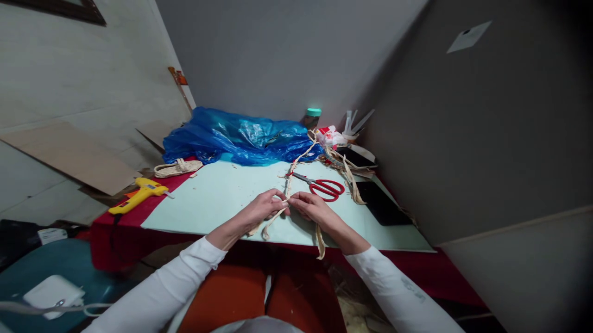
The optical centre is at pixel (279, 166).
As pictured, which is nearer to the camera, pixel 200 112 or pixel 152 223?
pixel 152 223

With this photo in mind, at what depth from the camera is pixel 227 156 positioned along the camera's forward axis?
1.762 feet

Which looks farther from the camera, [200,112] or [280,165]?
[200,112]

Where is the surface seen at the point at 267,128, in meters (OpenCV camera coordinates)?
(-0.047, -0.198, 0.567)

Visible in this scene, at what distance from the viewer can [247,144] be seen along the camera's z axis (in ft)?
1.831

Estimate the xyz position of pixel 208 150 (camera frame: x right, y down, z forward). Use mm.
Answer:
(-254, -76, 521)

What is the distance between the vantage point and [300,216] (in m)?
0.323

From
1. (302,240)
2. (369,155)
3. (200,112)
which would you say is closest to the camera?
(302,240)

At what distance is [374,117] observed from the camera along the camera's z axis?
0.588m

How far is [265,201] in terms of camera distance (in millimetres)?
292

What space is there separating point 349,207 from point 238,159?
1.291 feet

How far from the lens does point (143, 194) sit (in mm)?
343

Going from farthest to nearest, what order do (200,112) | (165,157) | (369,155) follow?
(200,112) > (369,155) > (165,157)

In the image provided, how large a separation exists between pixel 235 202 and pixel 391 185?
0.450 metres

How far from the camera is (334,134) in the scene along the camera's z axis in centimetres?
58.2

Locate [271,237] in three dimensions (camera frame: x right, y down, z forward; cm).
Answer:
(-1.4, 18.6, 28.4)

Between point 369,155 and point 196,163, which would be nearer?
point 196,163

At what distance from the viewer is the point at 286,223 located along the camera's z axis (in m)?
0.311

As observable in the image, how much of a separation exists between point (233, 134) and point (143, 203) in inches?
15.00

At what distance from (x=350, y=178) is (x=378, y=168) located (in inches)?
5.66

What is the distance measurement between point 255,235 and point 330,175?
31.3 cm

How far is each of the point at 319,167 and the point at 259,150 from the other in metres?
0.234

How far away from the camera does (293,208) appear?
1.113ft
